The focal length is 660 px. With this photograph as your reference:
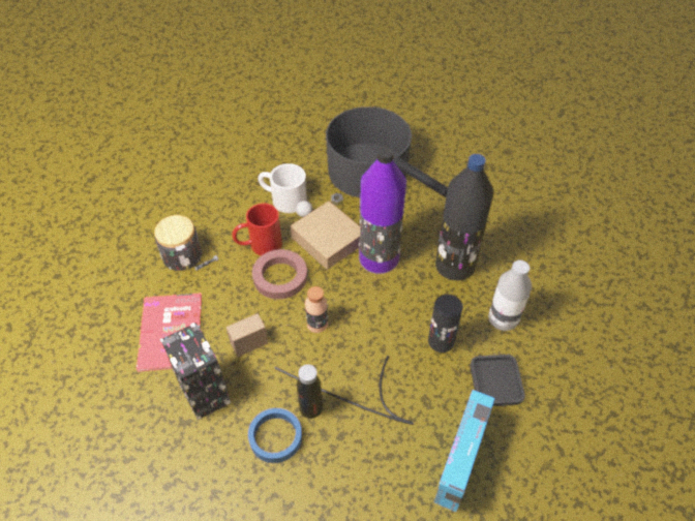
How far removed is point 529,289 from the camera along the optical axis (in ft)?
4.104

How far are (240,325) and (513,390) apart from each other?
0.536 meters

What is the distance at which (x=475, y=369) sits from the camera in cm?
128.1

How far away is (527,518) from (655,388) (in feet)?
1.222

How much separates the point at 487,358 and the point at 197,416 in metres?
0.562

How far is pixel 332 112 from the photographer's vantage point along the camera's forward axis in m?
1.766

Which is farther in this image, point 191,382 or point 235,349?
point 235,349

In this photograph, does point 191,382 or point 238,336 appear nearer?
point 191,382

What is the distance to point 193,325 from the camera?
115.6cm

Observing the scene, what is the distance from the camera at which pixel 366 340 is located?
1.325m

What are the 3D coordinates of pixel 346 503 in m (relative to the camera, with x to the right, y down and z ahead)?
(-0.001, 0.415, 1.124)

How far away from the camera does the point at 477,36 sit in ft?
6.509

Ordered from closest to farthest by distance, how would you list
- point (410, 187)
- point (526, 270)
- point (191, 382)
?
1. point (191, 382)
2. point (526, 270)
3. point (410, 187)

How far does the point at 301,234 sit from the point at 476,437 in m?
0.586

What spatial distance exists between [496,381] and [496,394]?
26 millimetres

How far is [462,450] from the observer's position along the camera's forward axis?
3.570 feet

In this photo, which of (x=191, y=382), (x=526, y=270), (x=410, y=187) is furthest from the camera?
(x=410, y=187)

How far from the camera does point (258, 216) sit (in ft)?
4.753

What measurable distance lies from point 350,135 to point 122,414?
84.8 cm

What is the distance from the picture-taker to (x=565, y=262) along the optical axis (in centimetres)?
144.9

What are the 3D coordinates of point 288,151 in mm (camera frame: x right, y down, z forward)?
(-151, -276, 1671)

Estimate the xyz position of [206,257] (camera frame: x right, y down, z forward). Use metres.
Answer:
(-0.312, -0.006, 1.457)
